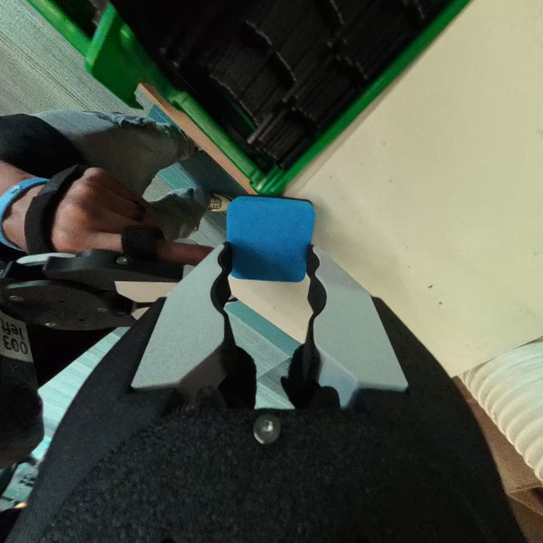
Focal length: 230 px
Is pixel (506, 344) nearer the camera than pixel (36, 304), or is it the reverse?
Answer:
Pixel (36, 304)
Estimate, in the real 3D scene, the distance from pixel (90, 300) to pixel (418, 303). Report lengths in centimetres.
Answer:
23.6 cm
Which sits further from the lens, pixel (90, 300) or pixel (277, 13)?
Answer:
Pixel (90, 300)
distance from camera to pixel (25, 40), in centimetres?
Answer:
105.6 cm
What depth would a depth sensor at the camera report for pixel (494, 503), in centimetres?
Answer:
4.3 cm
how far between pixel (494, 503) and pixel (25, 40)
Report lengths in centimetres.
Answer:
191.7 cm
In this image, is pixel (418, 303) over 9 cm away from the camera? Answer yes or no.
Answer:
Yes
